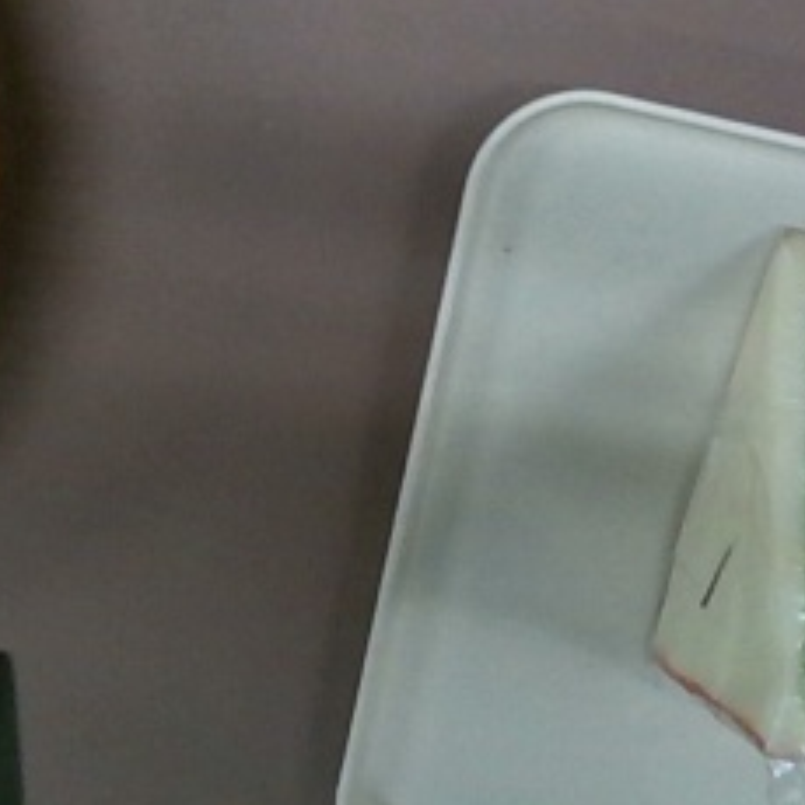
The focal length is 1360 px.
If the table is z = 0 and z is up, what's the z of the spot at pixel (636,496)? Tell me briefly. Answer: Measured up from the table, the spot at pixel (636,496) is at 0.0 cm.
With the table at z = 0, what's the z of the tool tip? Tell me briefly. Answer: The tool tip's height over the table is 24.1 cm.
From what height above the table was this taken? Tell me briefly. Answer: The lens's height over the table is 38.9 cm.
